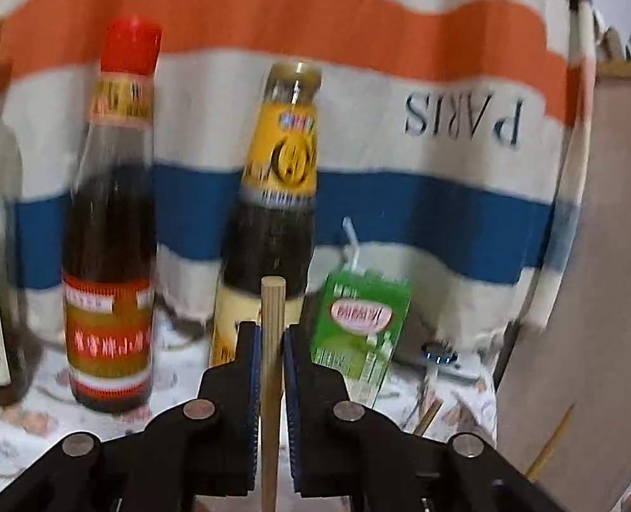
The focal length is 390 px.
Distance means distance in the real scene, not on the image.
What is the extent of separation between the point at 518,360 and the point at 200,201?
34.8 cm

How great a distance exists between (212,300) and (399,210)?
169mm

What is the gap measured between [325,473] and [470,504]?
0.099 ft

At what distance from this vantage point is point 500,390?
379 millimetres

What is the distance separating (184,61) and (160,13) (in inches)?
1.61

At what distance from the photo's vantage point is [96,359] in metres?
0.209

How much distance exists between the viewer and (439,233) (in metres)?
0.293

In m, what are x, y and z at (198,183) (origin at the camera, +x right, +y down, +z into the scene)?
(-0.075, -0.046, 0.238)

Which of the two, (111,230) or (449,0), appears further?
(449,0)

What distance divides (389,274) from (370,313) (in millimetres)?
63

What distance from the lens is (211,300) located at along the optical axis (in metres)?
0.266

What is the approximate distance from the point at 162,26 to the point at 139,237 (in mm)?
143

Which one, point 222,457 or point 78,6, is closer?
point 222,457

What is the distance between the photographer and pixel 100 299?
0.656 ft

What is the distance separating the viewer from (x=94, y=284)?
19.8 cm

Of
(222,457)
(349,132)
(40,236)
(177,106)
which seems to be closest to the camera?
(222,457)

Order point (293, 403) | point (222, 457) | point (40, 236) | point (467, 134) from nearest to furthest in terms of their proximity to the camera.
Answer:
point (222, 457) → point (293, 403) → point (40, 236) → point (467, 134)

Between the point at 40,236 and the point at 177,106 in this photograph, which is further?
the point at 177,106

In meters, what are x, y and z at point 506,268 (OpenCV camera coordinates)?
(0.138, 0.010, 0.257)

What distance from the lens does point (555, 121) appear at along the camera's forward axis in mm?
292

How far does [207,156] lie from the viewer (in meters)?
0.232

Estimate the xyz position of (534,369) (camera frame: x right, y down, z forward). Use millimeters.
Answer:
(227, 117, 344)

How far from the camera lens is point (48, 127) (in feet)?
0.591
